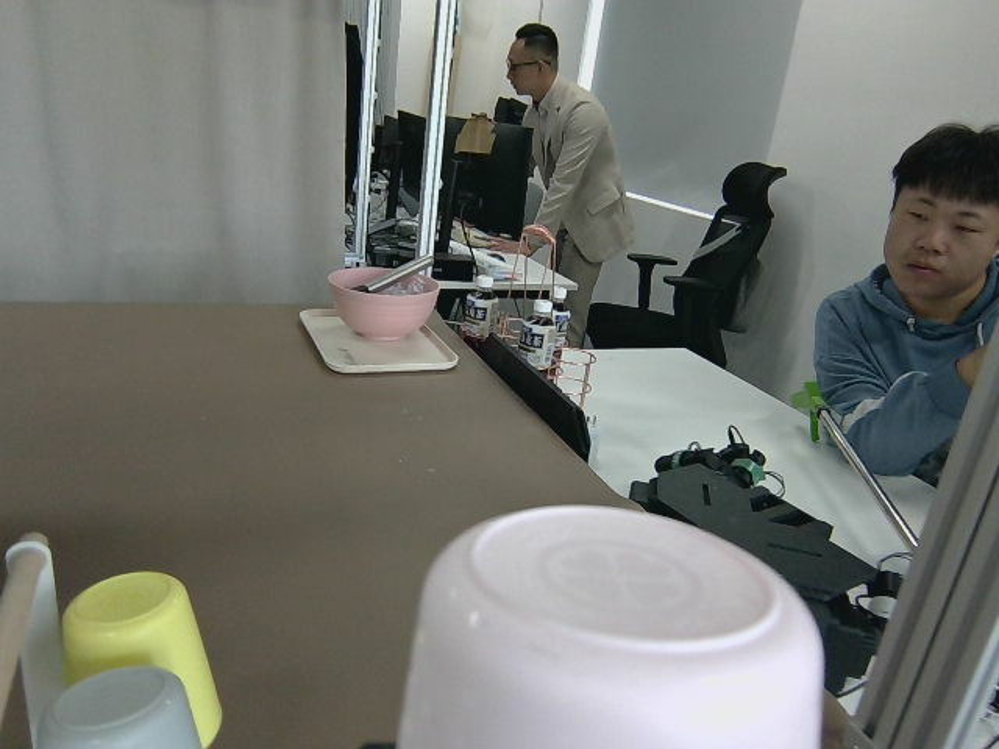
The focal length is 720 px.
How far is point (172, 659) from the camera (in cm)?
35.8
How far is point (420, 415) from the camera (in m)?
1.004
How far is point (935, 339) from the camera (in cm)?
126.7
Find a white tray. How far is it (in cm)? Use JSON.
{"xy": [422, 351], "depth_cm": 124.1}
